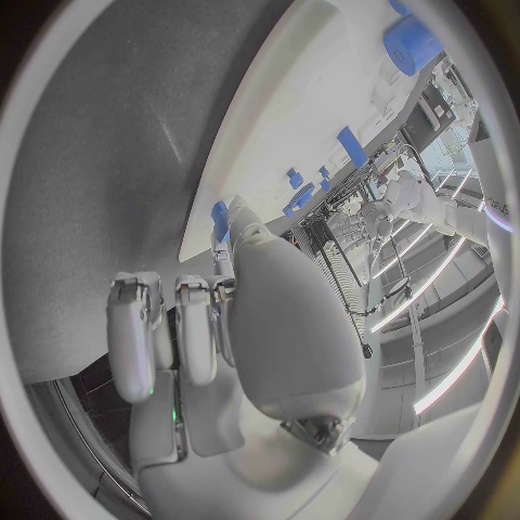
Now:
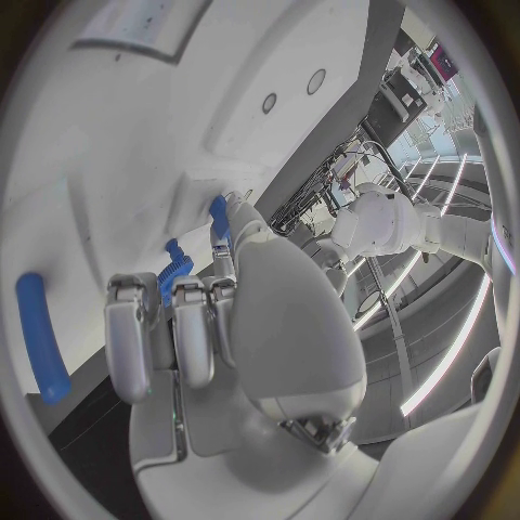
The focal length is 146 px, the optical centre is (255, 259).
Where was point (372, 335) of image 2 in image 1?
[391, 340]
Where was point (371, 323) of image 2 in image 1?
[391, 328]
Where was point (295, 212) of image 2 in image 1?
[343, 195]
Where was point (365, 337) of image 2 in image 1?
[384, 341]
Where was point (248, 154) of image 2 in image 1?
[361, 137]
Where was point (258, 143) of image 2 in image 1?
[365, 134]
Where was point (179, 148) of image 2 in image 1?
[356, 126]
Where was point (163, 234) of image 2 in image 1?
[327, 157]
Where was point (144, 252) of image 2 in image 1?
[320, 162]
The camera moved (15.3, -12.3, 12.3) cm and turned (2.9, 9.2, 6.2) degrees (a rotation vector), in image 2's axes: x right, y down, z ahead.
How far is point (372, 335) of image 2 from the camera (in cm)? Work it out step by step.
Same point in image 1: (391, 340)
Lens distortion: too large to triangulate
Depth by eye ~ 256.9 cm
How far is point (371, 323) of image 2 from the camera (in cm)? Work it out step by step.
Same point in image 1: (391, 328)
Lens distortion: too large to triangulate
Depth by eye ~ 274.7 cm
